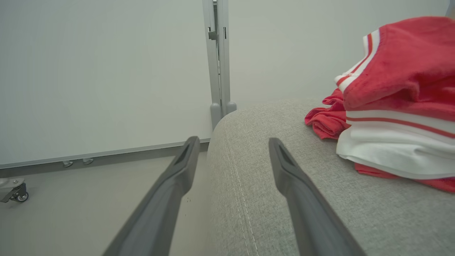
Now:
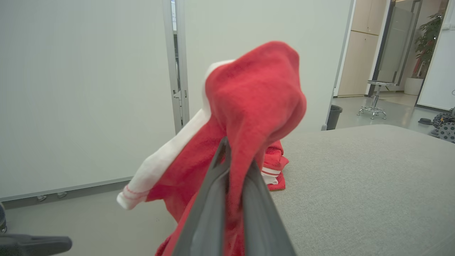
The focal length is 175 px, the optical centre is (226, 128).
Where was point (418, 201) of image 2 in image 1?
out of view
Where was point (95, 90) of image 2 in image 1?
[107, 29]
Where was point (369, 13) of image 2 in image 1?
out of view
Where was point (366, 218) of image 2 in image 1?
out of view
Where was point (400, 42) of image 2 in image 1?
out of view
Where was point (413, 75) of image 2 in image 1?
out of view
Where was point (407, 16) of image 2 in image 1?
out of view
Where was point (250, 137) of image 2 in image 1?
moved
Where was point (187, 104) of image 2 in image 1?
[228, 49]
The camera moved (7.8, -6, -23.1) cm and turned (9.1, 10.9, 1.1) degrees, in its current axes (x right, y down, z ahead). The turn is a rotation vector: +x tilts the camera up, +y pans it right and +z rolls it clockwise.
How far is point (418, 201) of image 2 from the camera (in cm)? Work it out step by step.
Match in image 1: out of view, so can't triangulate
Depth ≈ 35.2 cm
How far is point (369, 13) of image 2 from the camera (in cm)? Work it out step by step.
Match in image 1: out of view, so can't triangulate
Depth ≈ 285.5 cm
